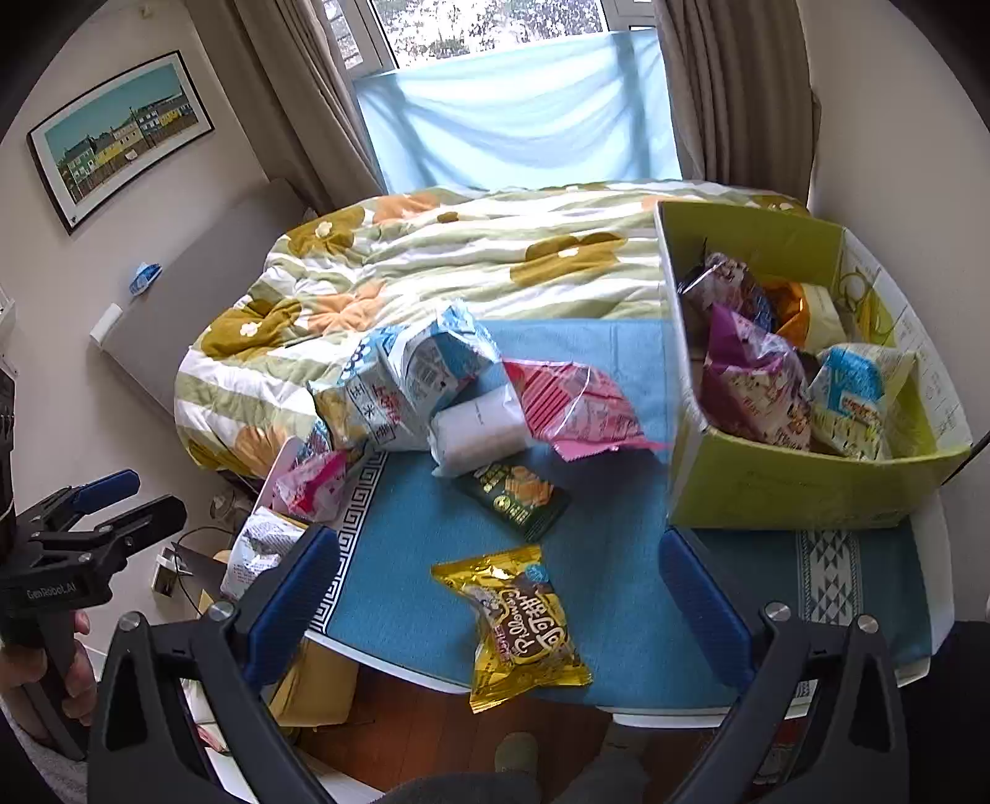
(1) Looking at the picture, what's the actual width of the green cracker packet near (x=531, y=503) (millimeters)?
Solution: 46 mm
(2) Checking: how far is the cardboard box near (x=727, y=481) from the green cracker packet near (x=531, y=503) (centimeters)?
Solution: 15.3 cm
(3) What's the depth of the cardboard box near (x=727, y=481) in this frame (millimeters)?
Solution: 187 mm
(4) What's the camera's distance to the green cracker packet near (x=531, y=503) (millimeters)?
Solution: 294 mm
